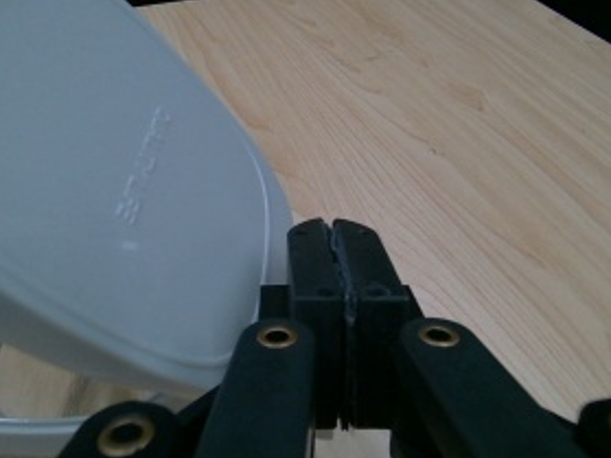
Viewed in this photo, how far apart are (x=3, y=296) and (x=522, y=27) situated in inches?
20.02

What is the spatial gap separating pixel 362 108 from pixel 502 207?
124 mm

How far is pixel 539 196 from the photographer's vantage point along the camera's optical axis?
30.2cm

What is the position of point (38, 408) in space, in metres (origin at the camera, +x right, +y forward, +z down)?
(-0.113, 0.196, 0.076)

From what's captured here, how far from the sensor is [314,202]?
0.939ft

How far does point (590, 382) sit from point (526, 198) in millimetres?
120

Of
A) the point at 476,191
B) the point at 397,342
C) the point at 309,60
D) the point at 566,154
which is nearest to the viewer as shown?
the point at 397,342

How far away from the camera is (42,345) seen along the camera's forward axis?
6.7 centimetres

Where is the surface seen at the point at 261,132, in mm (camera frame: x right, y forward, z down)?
(-30, 327, -66)

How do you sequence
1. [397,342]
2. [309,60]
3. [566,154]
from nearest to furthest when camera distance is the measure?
[397,342]
[566,154]
[309,60]

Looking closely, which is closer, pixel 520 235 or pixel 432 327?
pixel 432 327

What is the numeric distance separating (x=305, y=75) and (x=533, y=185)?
0.186 meters

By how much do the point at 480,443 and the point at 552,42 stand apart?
0.482m

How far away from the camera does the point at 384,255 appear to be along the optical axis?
9.4cm

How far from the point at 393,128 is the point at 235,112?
0.113 meters

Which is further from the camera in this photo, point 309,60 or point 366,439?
point 309,60

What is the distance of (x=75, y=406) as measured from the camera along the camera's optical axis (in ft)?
0.649

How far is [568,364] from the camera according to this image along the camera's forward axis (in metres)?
0.227

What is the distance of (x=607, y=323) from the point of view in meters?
0.243

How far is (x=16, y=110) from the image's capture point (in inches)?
2.89

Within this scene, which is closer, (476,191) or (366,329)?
(366,329)

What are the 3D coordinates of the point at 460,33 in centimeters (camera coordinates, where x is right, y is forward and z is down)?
(14.3, 44.1, -18.0)

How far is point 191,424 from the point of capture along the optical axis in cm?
6.2
